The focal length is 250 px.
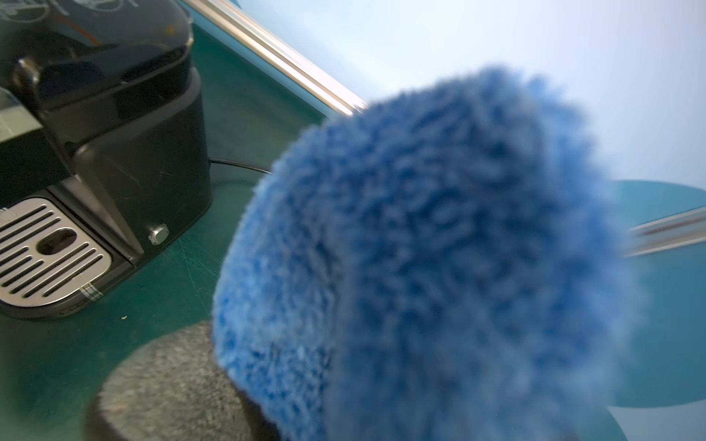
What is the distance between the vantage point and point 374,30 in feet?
1.273

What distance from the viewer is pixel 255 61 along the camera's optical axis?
19.23 inches

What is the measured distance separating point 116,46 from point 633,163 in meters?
0.636

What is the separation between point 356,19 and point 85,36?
1.177 feet

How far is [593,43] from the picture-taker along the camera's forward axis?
1.004 ft

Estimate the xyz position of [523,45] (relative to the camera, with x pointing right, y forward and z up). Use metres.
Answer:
(0.234, 0.334, 0.213)

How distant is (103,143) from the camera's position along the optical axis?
0.486 ft

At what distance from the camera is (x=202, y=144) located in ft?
0.772

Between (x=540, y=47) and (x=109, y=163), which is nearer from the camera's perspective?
(x=109, y=163)

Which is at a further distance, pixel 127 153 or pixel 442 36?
pixel 442 36

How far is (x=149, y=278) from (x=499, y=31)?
1.743 feet

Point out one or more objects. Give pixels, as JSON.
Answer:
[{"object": "fluffy blue cloth", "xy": [420, 248]}]

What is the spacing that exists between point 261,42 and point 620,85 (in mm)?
547

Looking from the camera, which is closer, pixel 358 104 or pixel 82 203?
pixel 82 203

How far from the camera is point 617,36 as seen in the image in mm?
294

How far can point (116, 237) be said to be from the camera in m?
0.253

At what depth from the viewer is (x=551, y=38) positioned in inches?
12.55

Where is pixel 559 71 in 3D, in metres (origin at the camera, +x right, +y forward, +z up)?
(0.285, 0.337, 0.181)
